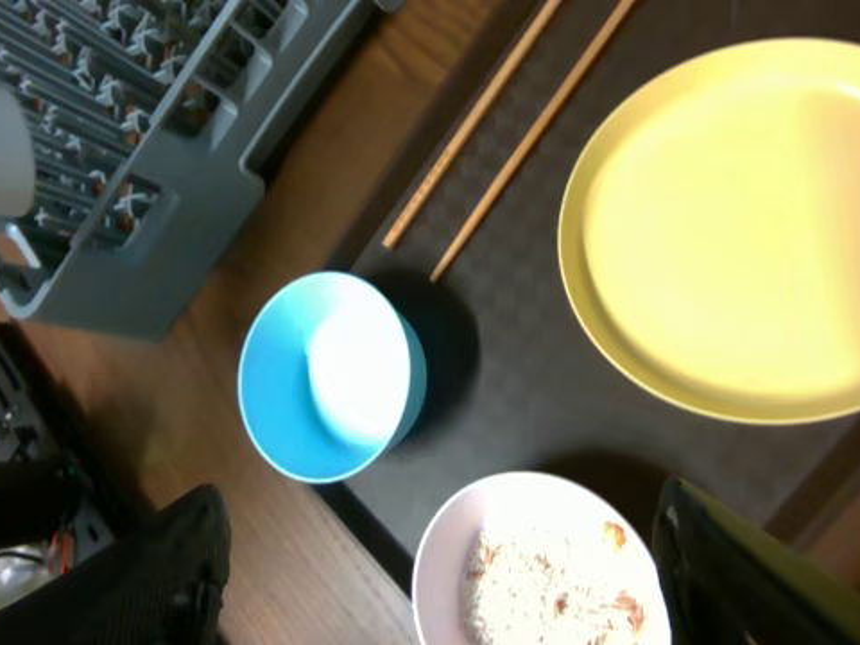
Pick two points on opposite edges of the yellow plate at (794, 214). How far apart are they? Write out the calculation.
Physical size ≈ 18.4 cm
Edge pixels: (782, 38), (782, 423)
Size in pixels = 423 - 38 = 385 px
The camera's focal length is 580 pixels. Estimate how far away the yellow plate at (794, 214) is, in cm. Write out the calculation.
Depth = focal length · physical size / size in pixels = 580 · 18.4 / 385 = 27.7 cm
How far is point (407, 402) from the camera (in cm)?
31.2
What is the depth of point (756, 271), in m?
0.284
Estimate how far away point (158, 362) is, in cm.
46.3
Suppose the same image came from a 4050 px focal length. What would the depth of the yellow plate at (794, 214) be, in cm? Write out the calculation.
Depth = focal length · physical size / size in pixels = 4050 · 18.4 / 385 = 193.6 cm
